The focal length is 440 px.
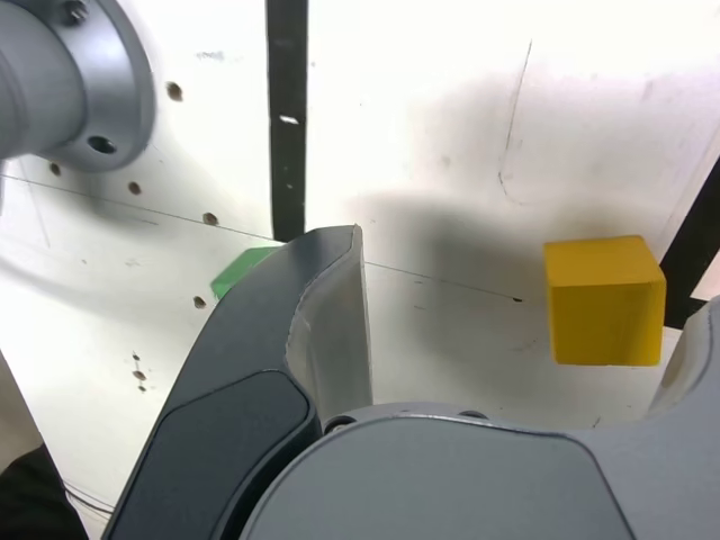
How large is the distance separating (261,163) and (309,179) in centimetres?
2.7

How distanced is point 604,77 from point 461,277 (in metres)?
0.106

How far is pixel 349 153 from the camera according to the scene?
210 millimetres

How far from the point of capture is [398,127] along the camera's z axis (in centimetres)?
19.8

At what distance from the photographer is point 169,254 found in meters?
0.279

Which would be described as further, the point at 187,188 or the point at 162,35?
the point at 187,188

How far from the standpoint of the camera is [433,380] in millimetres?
268

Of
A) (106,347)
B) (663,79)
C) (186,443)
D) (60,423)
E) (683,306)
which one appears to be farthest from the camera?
(60,423)

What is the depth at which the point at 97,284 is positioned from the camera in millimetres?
315

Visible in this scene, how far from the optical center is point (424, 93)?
7.37 inches

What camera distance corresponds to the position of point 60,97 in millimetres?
199

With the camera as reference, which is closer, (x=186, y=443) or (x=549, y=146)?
(x=186, y=443)

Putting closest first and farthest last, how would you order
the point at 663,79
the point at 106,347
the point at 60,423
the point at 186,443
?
the point at 186,443
the point at 663,79
the point at 106,347
the point at 60,423

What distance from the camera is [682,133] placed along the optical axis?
0.167 meters

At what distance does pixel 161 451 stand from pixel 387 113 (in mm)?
169

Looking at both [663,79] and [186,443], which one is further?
[663,79]

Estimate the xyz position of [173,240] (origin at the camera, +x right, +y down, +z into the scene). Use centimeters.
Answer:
(-11.3, -1.9, 27.2)

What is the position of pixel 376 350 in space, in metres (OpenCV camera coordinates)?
(0.012, 0.049, 0.268)

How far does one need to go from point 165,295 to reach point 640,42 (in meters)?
0.291

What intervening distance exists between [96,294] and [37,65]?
17.8 centimetres

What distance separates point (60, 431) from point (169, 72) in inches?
16.51

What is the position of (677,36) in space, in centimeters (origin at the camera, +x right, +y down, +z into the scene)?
(11.3, -8.2, 15.3)

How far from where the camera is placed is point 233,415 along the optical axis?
6.9 centimetres
